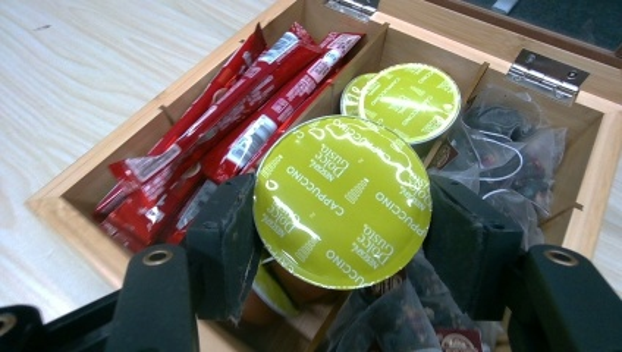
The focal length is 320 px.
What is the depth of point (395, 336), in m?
0.14
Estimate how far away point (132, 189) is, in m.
0.15
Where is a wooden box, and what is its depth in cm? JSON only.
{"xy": [417, 33], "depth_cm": 21.2}
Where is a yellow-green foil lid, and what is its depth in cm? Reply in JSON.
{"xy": [342, 210], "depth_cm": 8.7}
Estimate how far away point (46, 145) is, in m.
0.26
